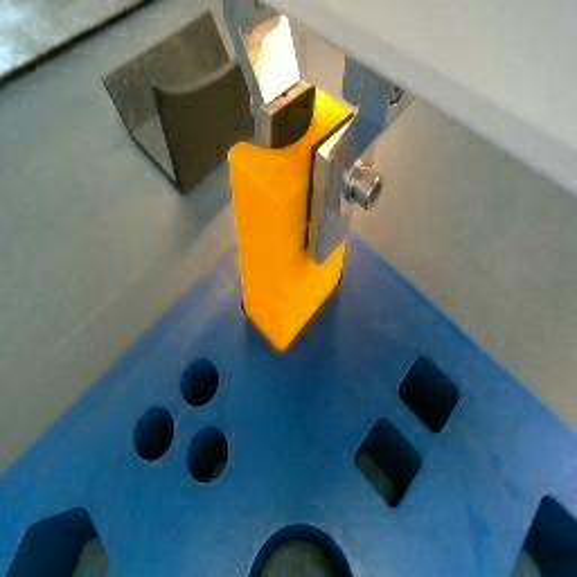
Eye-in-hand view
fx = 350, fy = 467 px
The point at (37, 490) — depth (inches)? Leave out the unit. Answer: 6.1
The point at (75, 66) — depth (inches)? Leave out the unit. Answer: 14.8
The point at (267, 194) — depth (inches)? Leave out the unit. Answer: 4.9
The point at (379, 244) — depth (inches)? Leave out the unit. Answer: 10.5
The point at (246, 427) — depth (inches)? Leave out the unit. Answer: 6.5
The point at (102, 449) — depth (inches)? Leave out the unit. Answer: 6.3
